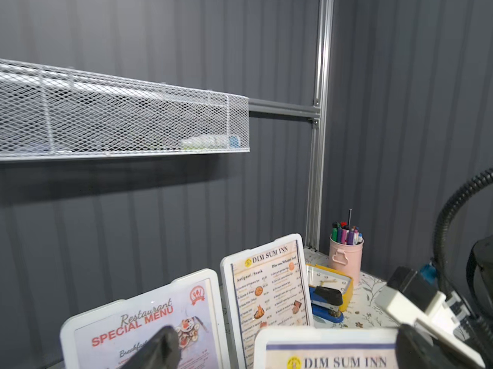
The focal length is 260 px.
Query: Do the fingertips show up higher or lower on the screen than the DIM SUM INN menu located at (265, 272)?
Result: lower
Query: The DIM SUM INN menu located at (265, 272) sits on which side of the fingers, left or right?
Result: left
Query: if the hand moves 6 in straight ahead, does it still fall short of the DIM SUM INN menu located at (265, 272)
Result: yes
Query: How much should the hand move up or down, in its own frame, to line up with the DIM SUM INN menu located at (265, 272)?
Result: down 8.3 in
